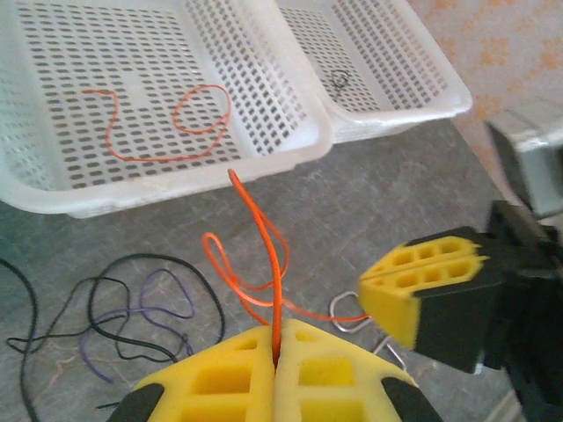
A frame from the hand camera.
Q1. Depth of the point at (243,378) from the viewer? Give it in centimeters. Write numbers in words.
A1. Seven centimetres.

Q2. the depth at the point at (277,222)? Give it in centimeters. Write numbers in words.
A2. Thirty-eight centimetres.

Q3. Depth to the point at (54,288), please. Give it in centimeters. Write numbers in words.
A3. Twenty-seven centimetres.

